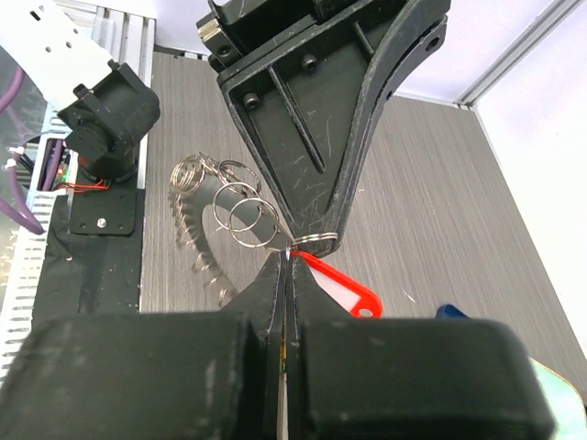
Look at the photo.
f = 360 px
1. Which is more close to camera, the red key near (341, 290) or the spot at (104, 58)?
the red key near (341, 290)
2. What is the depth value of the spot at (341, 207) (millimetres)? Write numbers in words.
one hundred forty-nine millimetres
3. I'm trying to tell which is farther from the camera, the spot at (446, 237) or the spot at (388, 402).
the spot at (446, 237)
